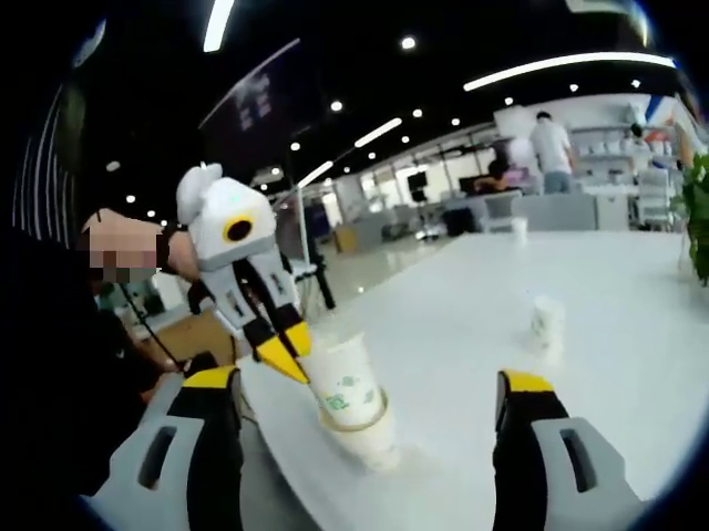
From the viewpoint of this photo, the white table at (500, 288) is fifty-four centimetres away.
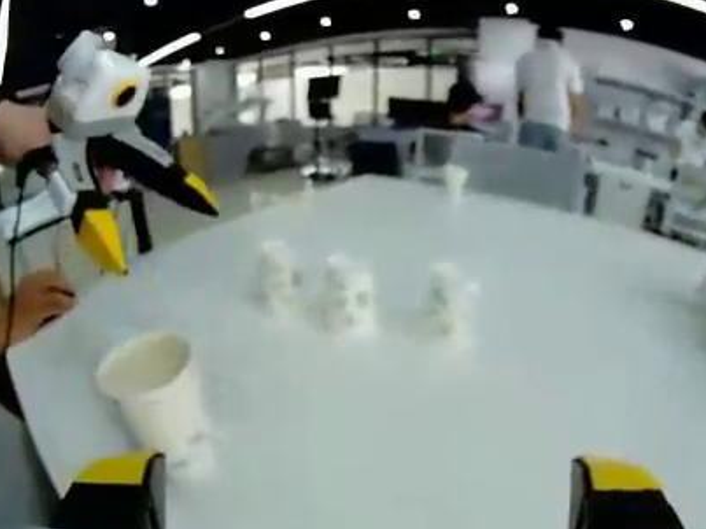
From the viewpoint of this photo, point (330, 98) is four hundred sixty-six centimetres away.
